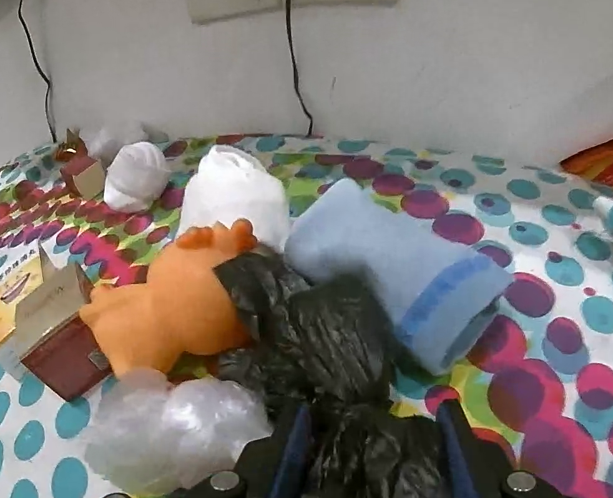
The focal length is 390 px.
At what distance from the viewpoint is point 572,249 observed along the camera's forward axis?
0.602ft

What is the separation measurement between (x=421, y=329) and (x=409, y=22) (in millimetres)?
219

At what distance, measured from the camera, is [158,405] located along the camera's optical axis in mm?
109

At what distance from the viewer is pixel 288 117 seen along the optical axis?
0.32 m

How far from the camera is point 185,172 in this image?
0.31 m

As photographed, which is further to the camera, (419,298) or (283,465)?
(419,298)

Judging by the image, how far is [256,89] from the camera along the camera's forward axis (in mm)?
310

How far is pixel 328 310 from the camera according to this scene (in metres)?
0.13

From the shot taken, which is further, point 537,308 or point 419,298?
point 537,308

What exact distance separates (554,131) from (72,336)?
32.8 cm

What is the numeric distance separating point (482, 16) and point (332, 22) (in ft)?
0.35

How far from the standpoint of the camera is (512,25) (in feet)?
0.66

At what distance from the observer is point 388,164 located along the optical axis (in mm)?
271

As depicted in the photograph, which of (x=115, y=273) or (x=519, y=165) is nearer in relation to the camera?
(x=115, y=273)

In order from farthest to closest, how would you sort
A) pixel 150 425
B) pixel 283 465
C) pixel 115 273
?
pixel 115 273 → pixel 150 425 → pixel 283 465

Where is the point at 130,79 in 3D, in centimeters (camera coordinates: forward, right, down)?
(34.3, -18.9, -17.9)

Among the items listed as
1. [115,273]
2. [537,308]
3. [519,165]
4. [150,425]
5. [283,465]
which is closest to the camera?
[283,465]

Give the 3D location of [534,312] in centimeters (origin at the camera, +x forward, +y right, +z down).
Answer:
(15.6, 10.7, 2.8)

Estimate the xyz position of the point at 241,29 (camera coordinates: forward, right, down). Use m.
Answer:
(0.276, -0.059, -0.181)

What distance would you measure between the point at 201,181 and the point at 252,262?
0.07 meters

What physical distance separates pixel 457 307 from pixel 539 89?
0.20 metres

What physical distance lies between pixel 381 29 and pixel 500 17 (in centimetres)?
8.5

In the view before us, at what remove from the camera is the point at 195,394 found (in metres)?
0.11
